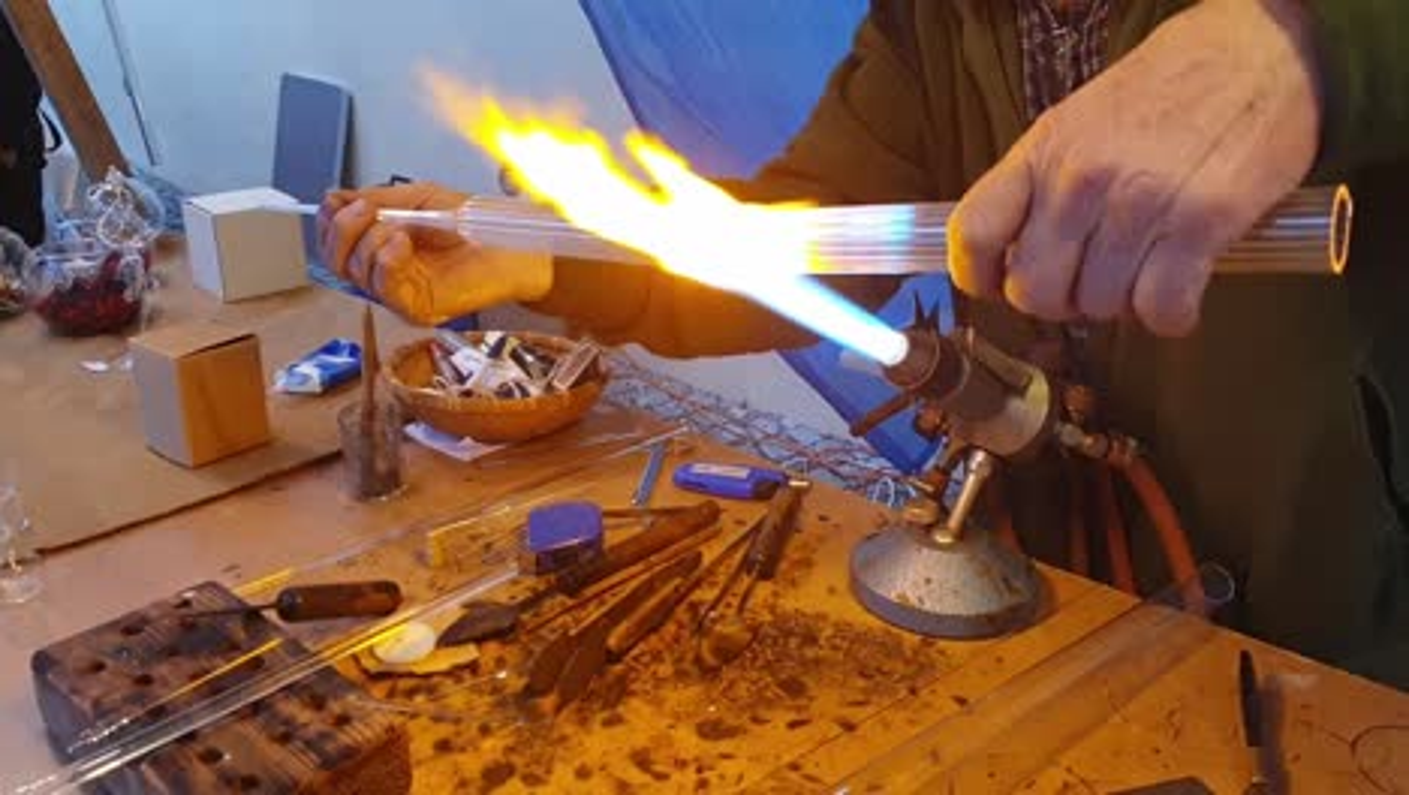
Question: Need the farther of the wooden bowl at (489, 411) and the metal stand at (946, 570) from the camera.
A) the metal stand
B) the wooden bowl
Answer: B

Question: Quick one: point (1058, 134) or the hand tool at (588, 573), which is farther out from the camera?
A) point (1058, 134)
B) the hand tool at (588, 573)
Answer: B

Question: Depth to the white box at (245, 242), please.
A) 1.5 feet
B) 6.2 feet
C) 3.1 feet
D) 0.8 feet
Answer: B

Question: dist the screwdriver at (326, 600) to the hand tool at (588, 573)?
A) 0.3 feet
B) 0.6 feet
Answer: B

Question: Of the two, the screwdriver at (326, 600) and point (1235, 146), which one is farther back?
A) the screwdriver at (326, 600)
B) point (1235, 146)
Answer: A

